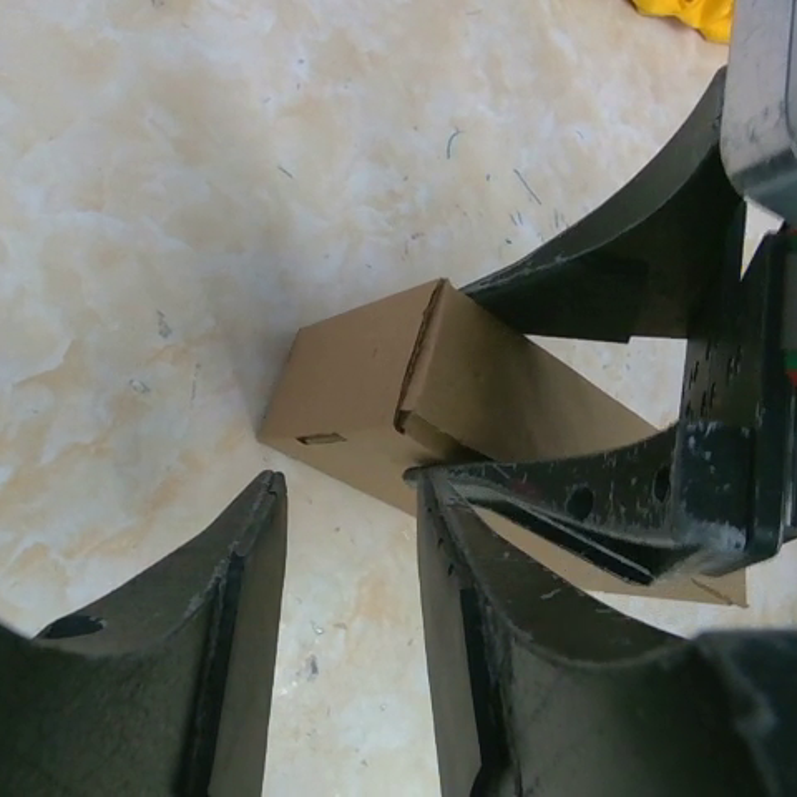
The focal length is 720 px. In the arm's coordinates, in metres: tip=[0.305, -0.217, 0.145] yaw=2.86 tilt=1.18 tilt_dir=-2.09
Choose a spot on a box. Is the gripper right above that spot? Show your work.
Box: at (419, 386)
Spot straight below the gripper: (166, 525)
Error right in the picture: about 0.042 m
Error up in the picture: about 0.036 m
Picture right, in the arm's axes = (cos(yaw), sin(yaw)) = (cos(2.86), sin(2.86)) = (-0.961, 0.278)
Picture up, in the arm's axes = (-sin(yaw), cos(yaw)) = (-0.278, -0.961)
Move = error right * picture right + error up * picture up = 0.042 * (-0.961, 0.278) + 0.036 * (-0.278, -0.961) = (-0.050, -0.023) m
New position = tip + move = (0.305, -0.217) + (-0.050, -0.023) = (0.255, -0.240) m
Distance to move = sqrt((-0.050)^2 + (-0.023)^2) = 0.055 m
Lined up (within 0.02 m)? 0.055 >= 0.02, so no
